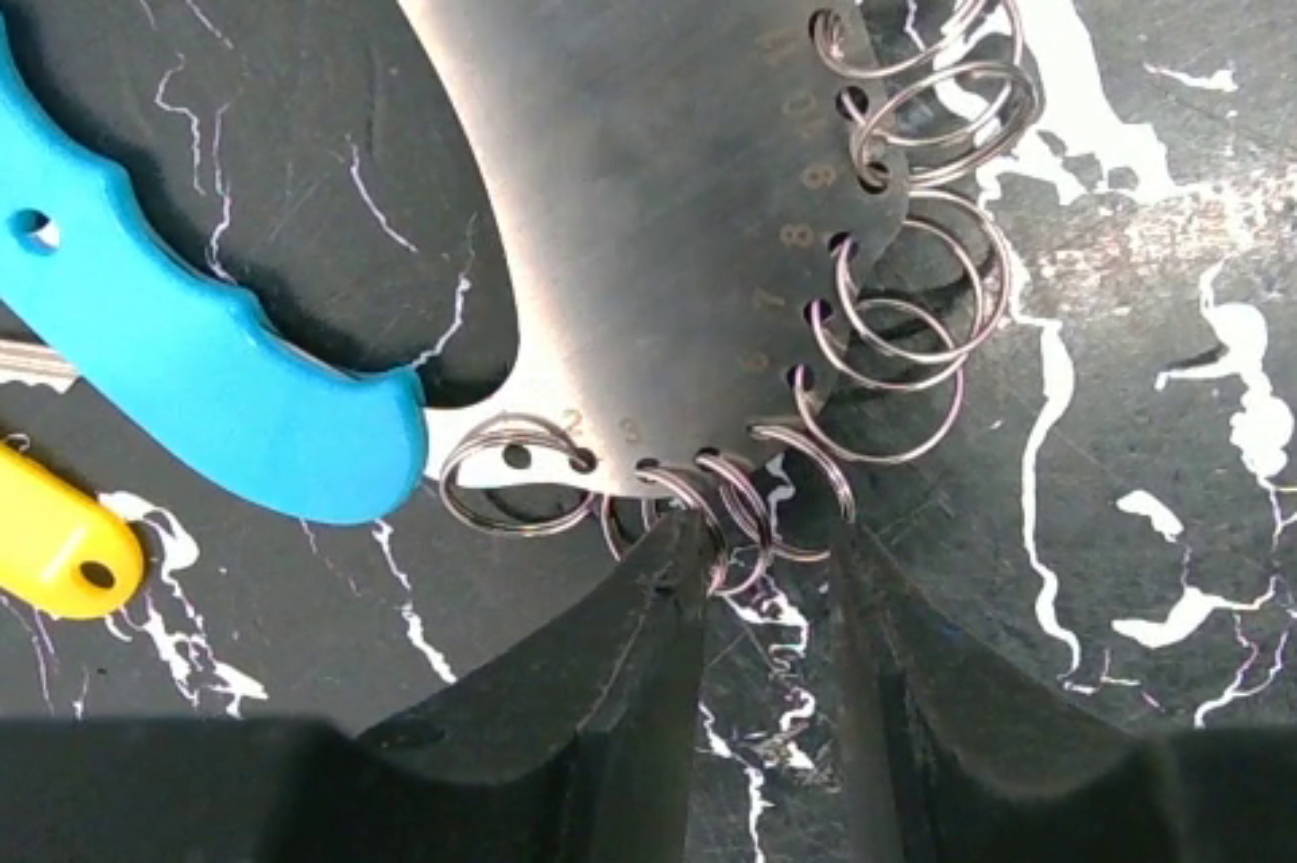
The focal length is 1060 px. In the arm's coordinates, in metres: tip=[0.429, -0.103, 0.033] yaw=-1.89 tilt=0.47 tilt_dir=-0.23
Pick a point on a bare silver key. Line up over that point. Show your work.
Bare silver key: at (4, 351)
Going straight down, the gripper lands at: (769, 501)
Gap right in the image ≈ -0.114 m
Gap up in the image ≈ 0.022 m
Image right, in the arm's axes = (cos(yaw), sin(yaw)) = (cos(-1.89), sin(-1.89)) = (-0.314, -0.949)
Image up, in the arm's axes = (-sin(yaw), cos(yaw)) = (0.949, -0.314)
Move = gap right · image right + gap up · image up = -0.114 · (-0.314, -0.949) + 0.022 · (0.949, -0.314) = (0.057, 0.101) m
Target = tip + move = (0.429, -0.103) + (0.057, 0.101) = (0.486, -0.002) m
Distance to move = √(0.057² + 0.101²) = 0.116 m
Lined up before moving (within 0.02 m)? 0.116 ≥ 0.02, so no
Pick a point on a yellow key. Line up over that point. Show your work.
Yellow key: at (9, 519)
Going straight down, the gripper lands at: (769, 501)
Gap right in the image ≈ -0.120 m
Gap up in the image ≈ -0.006 m
Image right, in the arm's axes = (cos(yaw), sin(yaw)) = (cos(-1.89), sin(-1.89)) = (-0.314, -0.949)
Image up, in the arm's axes = (-sin(yaw), cos(yaw)) = (0.949, -0.314)
Move = gap right · image right + gap up · image up = -0.120 · (-0.314, -0.949) + (-0.006) · (0.949, -0.314) = (0.032, 0.116) m
Target = tip + move = (0.429, -0.103) + (0.032, 0.116) = (0.461, 0.013) m
Distance to move = √(0.032² + 0.116²) = 0.120 m
Lined up before moving (within 0.02 m)? 0.120 ≥ 0.02, so no
